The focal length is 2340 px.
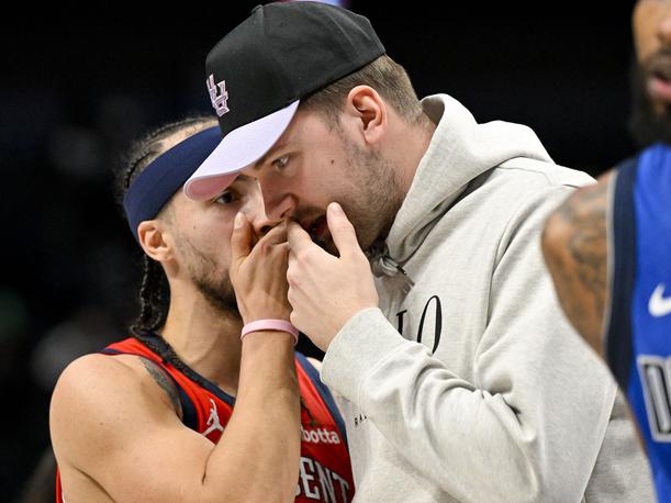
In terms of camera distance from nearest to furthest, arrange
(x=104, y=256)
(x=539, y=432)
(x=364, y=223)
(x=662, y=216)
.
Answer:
(x=662, y=216) → (x=539, y=432) → (x=364, y=223) → (x=104, y=256)

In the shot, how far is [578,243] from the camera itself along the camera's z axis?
12.8ft

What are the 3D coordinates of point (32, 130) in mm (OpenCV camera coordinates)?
(-2609, -1044, 20129)

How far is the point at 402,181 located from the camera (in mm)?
5665

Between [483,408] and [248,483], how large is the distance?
1.38 m

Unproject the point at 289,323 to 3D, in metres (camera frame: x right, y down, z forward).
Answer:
(-0.12, 0.19, 6.25)

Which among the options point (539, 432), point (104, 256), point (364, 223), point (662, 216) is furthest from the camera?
point (104, 256)

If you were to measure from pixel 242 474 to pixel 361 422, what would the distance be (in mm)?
459

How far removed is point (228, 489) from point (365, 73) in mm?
1106

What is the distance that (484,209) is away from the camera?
209 inches

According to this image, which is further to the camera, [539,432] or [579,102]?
[579,102]

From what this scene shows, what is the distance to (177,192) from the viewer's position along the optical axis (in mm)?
7334

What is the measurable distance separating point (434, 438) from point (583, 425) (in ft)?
1.00

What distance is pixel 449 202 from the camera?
5513mm

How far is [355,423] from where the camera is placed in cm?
575

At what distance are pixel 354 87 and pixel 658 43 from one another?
83.9 inches

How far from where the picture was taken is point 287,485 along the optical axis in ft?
19.9

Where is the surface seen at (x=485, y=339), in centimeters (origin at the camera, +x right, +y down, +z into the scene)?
(32, 19, 493)

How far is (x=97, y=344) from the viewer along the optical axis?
54.9 feet

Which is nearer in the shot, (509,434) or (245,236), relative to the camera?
(509,434)

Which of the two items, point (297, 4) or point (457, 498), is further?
point (297, 4)

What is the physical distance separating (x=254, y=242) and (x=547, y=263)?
8.73ft

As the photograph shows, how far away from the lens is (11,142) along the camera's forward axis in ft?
66.2
